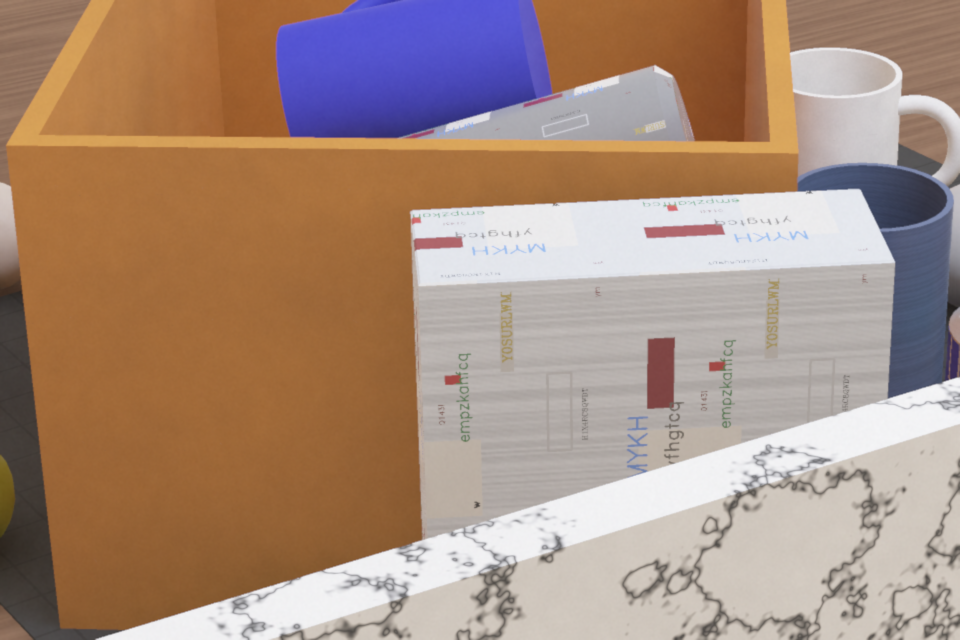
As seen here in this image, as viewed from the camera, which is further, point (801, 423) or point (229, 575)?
point (229, 575)

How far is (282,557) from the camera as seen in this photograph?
3.535 feet

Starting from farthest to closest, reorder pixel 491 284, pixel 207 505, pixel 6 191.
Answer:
pixel 6 191
pixel 207 505
pixel 491 284

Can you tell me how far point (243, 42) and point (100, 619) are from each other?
40.4 cm

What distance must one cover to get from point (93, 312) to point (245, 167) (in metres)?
0.090

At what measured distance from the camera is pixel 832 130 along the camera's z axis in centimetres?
138.6

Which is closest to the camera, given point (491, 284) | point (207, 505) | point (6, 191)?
point (491, 284)

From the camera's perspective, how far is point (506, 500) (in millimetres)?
949

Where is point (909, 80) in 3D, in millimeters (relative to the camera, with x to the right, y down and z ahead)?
(265, -148, 1625)

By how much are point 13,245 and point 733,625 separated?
2.489ft

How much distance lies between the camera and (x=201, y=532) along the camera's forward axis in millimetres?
1075

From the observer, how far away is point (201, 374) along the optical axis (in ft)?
3.415

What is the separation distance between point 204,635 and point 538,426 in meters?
0.345

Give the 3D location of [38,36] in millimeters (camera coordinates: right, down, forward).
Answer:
(-290, -186, 1725)

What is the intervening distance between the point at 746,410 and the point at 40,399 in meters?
0.294

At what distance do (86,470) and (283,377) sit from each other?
94 millimetres

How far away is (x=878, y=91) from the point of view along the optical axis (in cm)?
138.4

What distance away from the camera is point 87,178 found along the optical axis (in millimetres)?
1005

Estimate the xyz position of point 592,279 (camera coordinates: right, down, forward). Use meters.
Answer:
(0.039, -0.014, 0.910)

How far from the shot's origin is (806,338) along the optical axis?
927mm

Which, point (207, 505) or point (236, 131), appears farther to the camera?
point (236, 131)

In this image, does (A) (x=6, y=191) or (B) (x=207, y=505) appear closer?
(B) (x=207, y=505)

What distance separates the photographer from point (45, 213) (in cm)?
101.3
